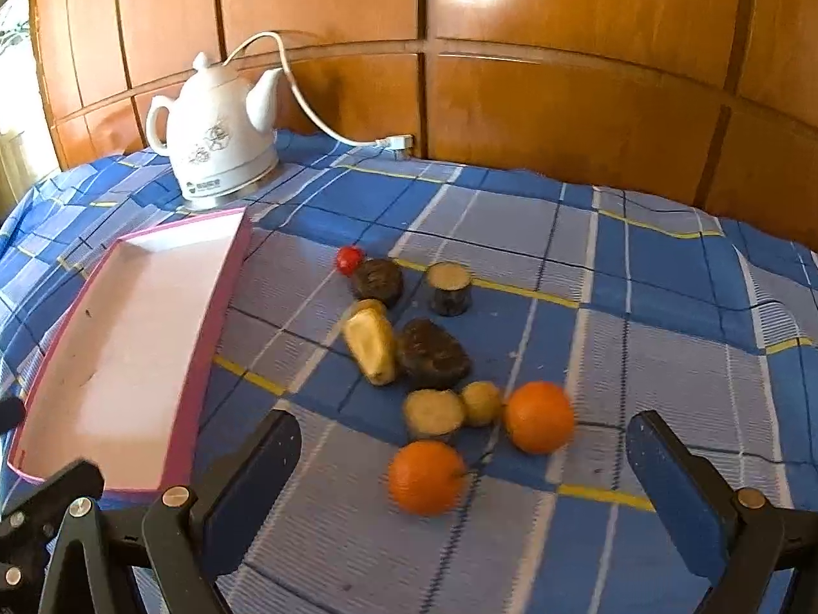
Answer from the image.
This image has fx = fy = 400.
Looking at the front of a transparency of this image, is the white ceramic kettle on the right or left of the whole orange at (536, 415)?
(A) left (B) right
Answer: A
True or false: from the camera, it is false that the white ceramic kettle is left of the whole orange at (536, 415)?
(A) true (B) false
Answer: B
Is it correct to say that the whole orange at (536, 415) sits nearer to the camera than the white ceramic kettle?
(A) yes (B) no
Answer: A
